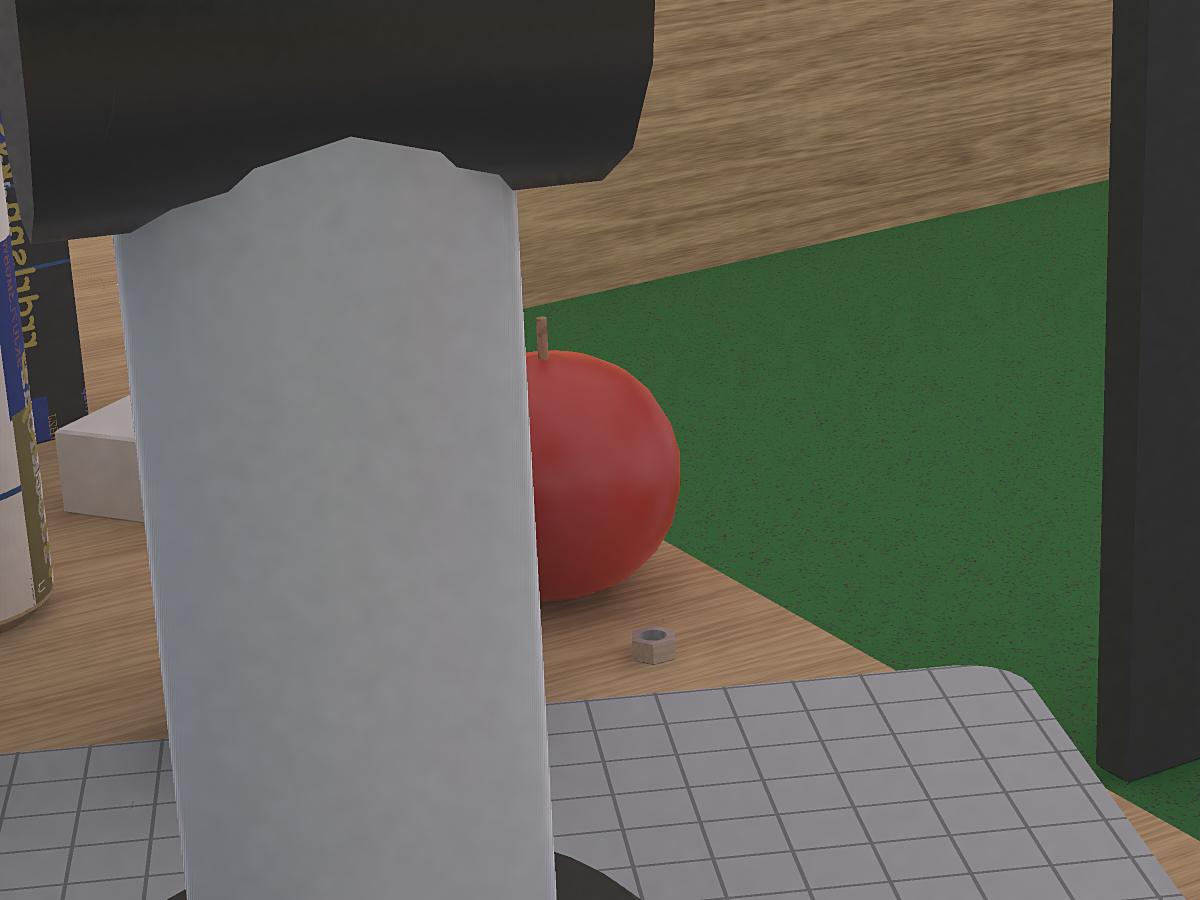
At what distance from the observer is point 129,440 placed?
643 mm

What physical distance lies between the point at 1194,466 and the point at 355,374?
1.605m

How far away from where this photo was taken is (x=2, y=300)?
0.562 meters

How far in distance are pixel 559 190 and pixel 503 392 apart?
3008mm

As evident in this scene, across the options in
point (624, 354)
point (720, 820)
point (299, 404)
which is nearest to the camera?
point (299, 404)

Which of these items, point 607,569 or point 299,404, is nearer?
point 299,404

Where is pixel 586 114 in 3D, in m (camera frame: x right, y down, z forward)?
(-0.002, -0.042, 0.301)

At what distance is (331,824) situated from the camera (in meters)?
0.321

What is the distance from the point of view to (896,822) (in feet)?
1.534

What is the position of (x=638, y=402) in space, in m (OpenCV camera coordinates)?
(0.009, -0.011, 0.569)

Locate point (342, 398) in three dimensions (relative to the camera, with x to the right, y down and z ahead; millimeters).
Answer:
(-32, -6, 303)

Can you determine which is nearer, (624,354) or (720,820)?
(720,820)

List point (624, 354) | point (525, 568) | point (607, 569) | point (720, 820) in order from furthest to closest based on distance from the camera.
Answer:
point (624, 354)
point (607, 569)
point (720, 820)
point (525, 568)

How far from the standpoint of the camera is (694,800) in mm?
480

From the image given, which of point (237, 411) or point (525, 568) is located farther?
point (525, 568)

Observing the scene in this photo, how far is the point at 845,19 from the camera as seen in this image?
3520 mm

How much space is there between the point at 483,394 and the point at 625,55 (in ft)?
0.161

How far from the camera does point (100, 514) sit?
25.78 inches

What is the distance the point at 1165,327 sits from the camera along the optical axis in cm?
178.1

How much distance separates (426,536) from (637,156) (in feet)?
10.118

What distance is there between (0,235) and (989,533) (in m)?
1.940

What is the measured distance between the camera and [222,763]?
32.4cm

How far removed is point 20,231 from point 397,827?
42.0cm
